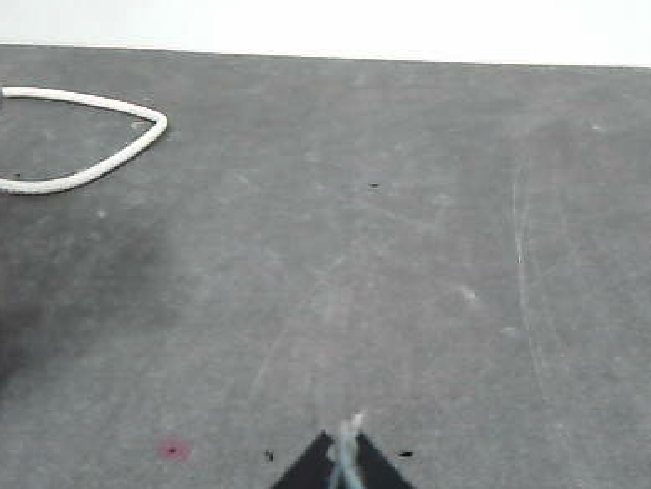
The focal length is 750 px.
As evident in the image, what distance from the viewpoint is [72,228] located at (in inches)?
16.85

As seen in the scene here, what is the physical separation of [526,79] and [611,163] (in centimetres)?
19.1

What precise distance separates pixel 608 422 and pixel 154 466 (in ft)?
0.60

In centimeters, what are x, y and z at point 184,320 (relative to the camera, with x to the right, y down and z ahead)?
(-6.6, 3.6, 35.6)

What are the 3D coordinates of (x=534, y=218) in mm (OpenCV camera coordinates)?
(129, -16, 462)

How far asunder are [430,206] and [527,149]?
128 millimetres

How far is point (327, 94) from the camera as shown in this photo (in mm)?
644

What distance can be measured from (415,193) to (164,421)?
24.8 centimetres

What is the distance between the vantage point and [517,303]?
378 mm

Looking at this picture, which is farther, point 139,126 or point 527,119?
point 527,119

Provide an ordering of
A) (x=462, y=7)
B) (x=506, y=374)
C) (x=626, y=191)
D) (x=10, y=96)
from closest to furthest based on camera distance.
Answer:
1. (x=506, y=374)
2. (x=626, y=191)
3. (x=10, y=96)
4. (x=462, y=7)

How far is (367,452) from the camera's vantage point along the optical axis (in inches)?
4.68

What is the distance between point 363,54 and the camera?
744 millimetres

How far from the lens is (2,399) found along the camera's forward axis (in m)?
0.30

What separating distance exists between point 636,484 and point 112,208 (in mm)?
320

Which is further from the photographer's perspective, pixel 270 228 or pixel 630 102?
pixel 630 102

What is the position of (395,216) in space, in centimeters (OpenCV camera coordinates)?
(4.3, -1.7, 45.8)

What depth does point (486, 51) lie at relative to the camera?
29.26 inches

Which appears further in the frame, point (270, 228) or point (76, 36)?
point (76, 36)

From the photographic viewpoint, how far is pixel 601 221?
461 millimetres

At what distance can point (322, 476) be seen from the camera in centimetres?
10.7

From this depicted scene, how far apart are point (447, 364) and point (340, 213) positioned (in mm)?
150

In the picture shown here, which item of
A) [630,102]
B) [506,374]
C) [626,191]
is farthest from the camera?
[630,102]
